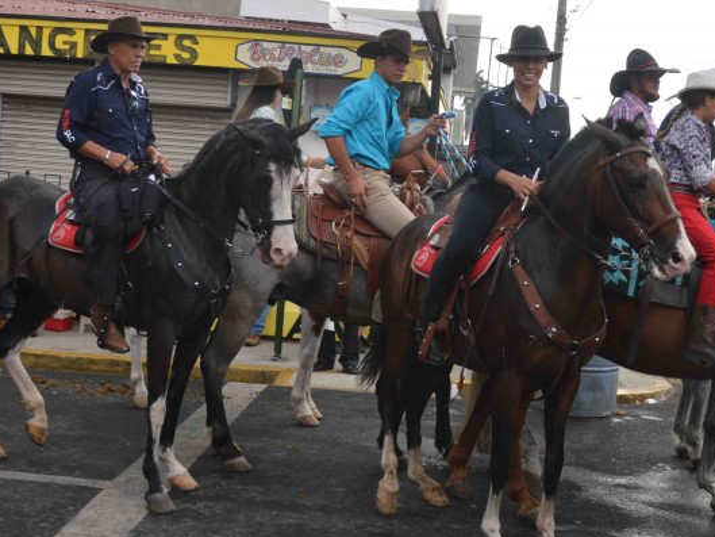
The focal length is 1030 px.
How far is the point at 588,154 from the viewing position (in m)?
5.30

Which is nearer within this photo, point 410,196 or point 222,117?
point 410,196

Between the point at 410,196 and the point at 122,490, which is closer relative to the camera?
the point at 122,490

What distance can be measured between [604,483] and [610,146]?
9.77 feet

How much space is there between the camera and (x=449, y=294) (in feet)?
19.3

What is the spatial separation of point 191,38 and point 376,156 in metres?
7.03

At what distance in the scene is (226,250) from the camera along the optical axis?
652cm

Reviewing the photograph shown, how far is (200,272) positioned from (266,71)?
3.05 m

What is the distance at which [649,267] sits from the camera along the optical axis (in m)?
5.88

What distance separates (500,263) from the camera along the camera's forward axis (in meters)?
5.56

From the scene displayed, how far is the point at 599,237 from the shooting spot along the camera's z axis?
17.4ft

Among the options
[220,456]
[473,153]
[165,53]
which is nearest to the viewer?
[473,153]

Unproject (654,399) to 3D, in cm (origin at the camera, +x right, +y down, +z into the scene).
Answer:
(301, 132, 1042)

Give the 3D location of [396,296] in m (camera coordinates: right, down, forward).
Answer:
(0.25, 0.18, 6.57)

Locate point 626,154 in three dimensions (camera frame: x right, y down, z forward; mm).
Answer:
(1338, -565, 5071)

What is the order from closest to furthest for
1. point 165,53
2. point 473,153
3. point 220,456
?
point 473,153
point 220,456
point 165,53

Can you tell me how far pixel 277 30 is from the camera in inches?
534

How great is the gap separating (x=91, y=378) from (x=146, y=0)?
46.8 feet

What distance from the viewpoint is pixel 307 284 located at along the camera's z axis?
7745mm

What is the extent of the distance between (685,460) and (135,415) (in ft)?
14.5

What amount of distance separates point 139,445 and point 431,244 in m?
2.81

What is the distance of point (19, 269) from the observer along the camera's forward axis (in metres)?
7.12

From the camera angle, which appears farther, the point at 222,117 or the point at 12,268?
the point at 222,117
